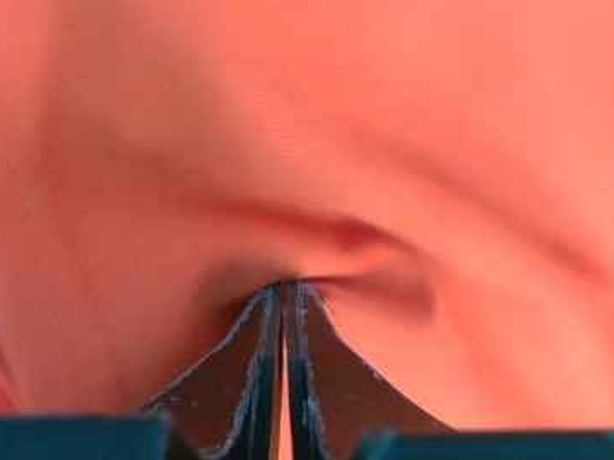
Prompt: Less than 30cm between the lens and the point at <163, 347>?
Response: Yes

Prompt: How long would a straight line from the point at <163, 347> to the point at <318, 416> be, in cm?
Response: 7.4cm

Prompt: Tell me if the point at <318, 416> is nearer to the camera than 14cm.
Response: Yes

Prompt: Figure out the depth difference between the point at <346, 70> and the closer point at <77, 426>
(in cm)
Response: 11.0cm

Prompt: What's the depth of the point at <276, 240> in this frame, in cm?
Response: 14.8cm

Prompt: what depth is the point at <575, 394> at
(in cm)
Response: 20.8cm

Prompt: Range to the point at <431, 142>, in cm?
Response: 15.9cm

